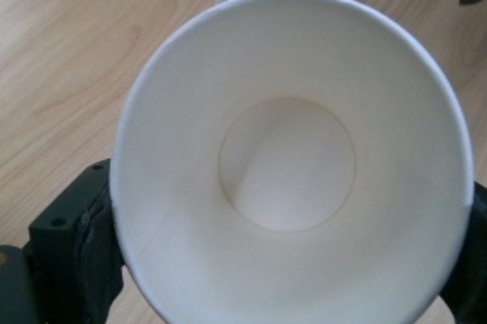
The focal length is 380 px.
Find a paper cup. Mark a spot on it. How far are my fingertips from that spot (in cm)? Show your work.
Where the fingertips would meet: at (260, 180), depth ~ 11.2 cm
Paper cup: at (293, 181), depth ~ 12.5 cm
Ahead = object depth - fingertip depth = 12.5 - 11.2 = 1.3 cm
Right of the fingertips ~ 1.2 cm
Down from the fingertips ~ 0.1 cm
Straight-line distance = sqrt(ahead**2 + right**2 + down**2) = sqrt(1.3**2 + 1.2**2 + 0.1**2) = 1.8 cm
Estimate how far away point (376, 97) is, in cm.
9.4
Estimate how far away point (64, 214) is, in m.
0.07
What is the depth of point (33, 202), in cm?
21.4
